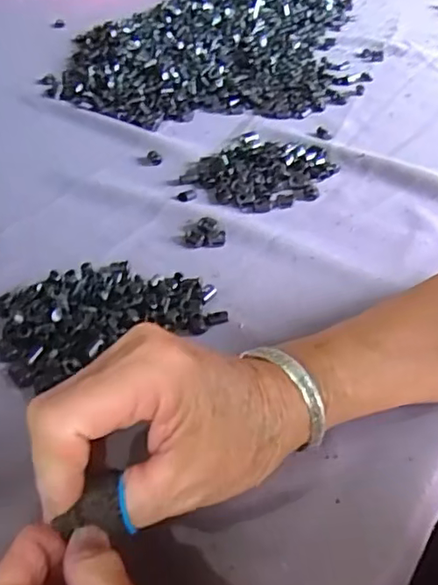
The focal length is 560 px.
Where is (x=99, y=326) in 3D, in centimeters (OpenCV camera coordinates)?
(-7.5, 2.1, 35.4)

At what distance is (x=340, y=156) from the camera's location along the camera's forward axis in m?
0.505

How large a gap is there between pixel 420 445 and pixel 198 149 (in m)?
0.335

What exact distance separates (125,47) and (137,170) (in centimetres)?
23.8

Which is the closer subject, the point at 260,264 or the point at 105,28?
the point at 260,264

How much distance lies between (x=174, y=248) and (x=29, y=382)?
14.9cm

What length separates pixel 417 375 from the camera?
0.282 m

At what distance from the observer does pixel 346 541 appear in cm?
27.6

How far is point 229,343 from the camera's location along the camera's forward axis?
1.185 feet

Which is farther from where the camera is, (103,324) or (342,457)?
(103,324)

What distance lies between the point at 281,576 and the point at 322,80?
529mm

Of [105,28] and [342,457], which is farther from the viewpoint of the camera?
[105,28]

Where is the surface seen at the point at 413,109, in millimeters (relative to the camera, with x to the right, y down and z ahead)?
(204, -192, 589)

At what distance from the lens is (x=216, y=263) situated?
1.355ft

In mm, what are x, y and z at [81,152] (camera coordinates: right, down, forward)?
(-131, -134, 527)

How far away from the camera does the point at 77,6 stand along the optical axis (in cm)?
87.5

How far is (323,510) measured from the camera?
0.283m

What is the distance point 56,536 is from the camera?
229mm

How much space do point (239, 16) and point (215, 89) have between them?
0.678 ft

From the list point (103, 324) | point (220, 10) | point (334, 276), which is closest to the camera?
point (103, 324)

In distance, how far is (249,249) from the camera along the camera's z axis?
42.2cm

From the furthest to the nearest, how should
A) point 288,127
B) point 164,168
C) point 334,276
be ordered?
point 288,127 → point 164,168 → point 334,276

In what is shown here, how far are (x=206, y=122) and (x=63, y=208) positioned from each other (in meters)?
0.192
